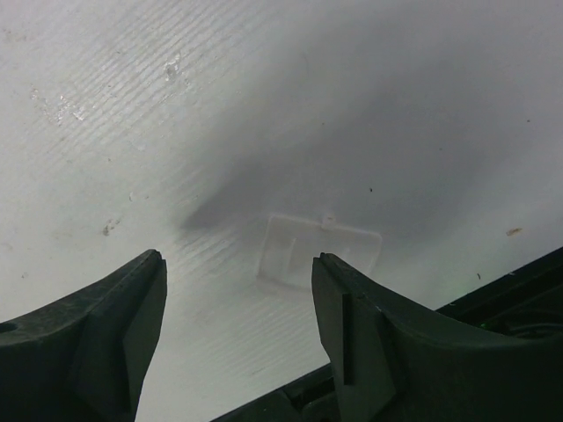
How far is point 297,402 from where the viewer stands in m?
0.199

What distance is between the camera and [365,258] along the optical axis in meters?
0.169

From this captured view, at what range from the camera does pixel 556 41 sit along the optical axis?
0.138 metres

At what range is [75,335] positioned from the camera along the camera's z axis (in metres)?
0.067

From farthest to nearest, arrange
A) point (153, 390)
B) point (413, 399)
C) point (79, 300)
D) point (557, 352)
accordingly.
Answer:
point (153, 390)
point (79, 300)
point (413, 399)
point (557, 352)

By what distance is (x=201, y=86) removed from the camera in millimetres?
139

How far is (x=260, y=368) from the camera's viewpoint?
0.192 metres

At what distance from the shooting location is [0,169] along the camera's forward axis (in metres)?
0.148

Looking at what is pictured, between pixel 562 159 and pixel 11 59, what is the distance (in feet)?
0.693

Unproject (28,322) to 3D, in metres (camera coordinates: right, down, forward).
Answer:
(-0.051, 0.023, 0.072)

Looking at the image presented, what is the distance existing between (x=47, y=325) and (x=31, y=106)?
107 mm

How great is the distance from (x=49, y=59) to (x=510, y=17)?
6.39 inches

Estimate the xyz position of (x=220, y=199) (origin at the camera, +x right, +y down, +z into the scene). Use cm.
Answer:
(-2.5, -0.5, 15.6)

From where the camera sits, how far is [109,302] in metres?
0.087

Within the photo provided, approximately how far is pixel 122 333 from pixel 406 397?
0.066m

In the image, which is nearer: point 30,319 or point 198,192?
point 30,319

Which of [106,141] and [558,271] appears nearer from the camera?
[106,141]
